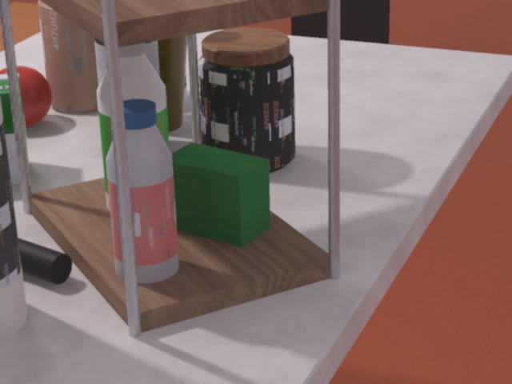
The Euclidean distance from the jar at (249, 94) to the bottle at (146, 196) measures twenty-four centimetres.
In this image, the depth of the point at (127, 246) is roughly eighty-one centimetres.
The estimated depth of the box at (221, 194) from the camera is ninety-two centimetres.
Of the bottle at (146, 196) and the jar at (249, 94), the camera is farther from the jar.
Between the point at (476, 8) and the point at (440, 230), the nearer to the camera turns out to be the point at (440, 230).
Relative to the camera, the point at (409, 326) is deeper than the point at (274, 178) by one hundred twenty-one centimetres.
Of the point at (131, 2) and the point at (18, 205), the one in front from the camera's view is the point at (131, 2).
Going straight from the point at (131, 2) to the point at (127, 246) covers seventeen centimetres.
